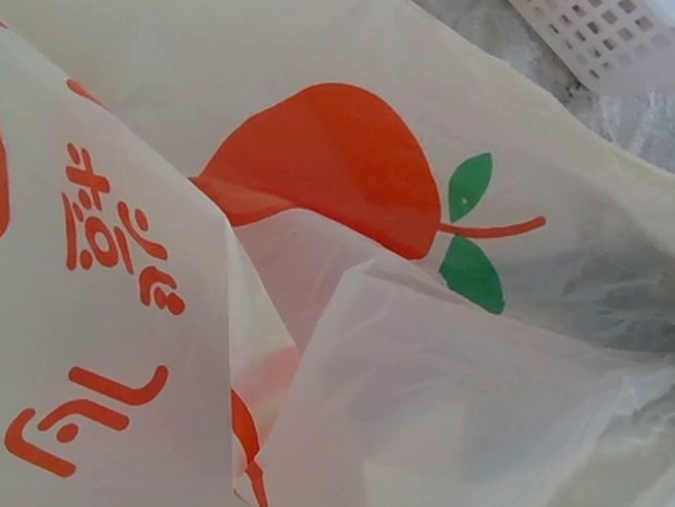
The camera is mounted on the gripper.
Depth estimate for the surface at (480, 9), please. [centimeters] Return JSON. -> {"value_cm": 34.4}
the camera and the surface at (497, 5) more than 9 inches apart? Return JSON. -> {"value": true}
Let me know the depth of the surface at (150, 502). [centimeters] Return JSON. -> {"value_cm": 23.4}
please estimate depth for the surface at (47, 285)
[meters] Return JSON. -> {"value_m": 0.252}
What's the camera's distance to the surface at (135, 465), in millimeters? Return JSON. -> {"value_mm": 239}
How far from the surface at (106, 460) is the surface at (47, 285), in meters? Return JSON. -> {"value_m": 0.068}
